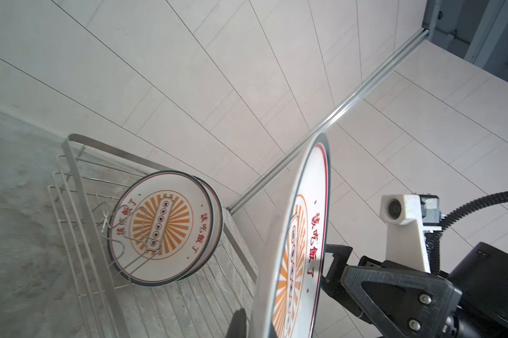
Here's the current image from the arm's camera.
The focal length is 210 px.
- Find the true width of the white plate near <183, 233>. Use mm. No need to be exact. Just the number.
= 173
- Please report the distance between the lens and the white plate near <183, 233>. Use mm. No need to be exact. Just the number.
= 351
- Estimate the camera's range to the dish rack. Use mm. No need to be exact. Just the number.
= 337
